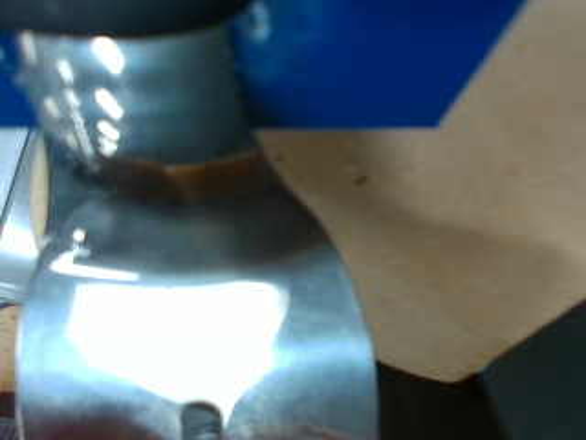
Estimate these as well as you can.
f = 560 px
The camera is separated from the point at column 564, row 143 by 104 mm.
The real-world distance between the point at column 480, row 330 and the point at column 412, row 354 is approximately 18 mm.
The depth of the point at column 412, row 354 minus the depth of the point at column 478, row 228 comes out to 26 mm.
